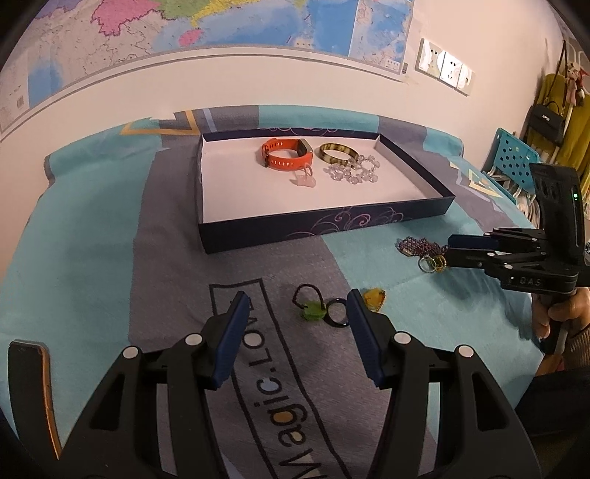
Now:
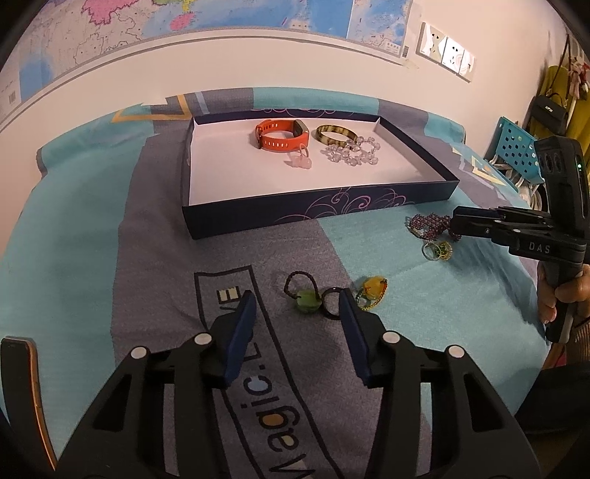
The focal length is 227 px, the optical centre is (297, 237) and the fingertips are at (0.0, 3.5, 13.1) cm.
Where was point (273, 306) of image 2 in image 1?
[283, 316]
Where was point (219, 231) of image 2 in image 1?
[231, 247]
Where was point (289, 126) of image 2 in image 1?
[293, 145]
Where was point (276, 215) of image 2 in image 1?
[283, 232]
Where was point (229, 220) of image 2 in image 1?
[240, 236]
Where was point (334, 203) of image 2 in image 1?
[337, 221]
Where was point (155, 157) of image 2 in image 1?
[166, 173]
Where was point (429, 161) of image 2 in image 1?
[426, 178]
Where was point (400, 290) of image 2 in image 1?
[398, 301]
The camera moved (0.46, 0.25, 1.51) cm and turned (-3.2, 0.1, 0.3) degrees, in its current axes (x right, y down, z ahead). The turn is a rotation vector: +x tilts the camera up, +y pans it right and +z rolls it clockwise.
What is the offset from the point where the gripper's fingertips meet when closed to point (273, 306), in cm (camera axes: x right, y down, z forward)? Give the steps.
Same point in image 1: (283, 316)
Lens distortion: small
Without the rotation = (283, 316) rotated by (3.2, -0.1, -0.3) degrees = (283, 302)
Shift in x = 283 − 273 = 10 px
Pixels from centre = 283 − 297 = -14 px
Depth = (focal length × move right − pixels from centre × move ahead) / shift = (227 × 0.46 − (-14) × 1.51) / 10 = (104.42 − (-21.14)) / 10 = 125.56 / 10 = 12.6 cm
Right of the camera ≈ -1.3 cm
Down from the camera ≈ 4.0 cm
From the fingertips = (right, down, depth) − fingertips = (-1.3, 4.0, 12.6) − (0.0, 3.5, 13.1) = (-1.3, 0.5, -0.5) cm
Would closing now pinch that exact spot? yes
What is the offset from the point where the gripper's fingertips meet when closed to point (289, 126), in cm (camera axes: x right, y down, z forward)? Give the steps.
Same point in image 1: (293, 145)
Lens distortion: small
Without the rotation = (293, 145) rotated by (3.2, -0.1, -0.3) degrees = (292, 130)
Shift in y = 130 − 126 = 4 px, too small to triangulate
Estimated depth ≈ 27.6 cm
Right of the camera ≈ -1.1 cm
Down from the camera ≈ -14.8 cm
From the fingertips = (right, down, depth) − fingertips = (-1.1, -14.8, 27.6) − (0.0, 3.5, 13.1) = (-1.1, -18.3, 14.5) cm
Would closing now pinch that exact spot? no
